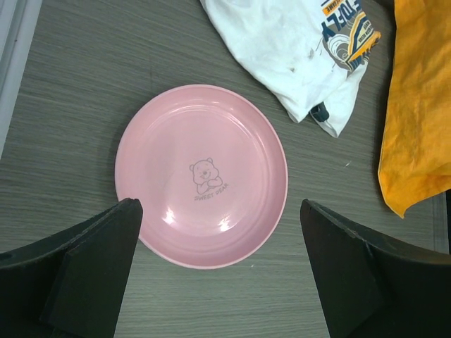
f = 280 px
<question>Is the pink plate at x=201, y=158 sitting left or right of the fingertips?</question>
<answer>left</answer>
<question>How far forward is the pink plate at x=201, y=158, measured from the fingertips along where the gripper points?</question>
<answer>13.3 centimetres</answer>
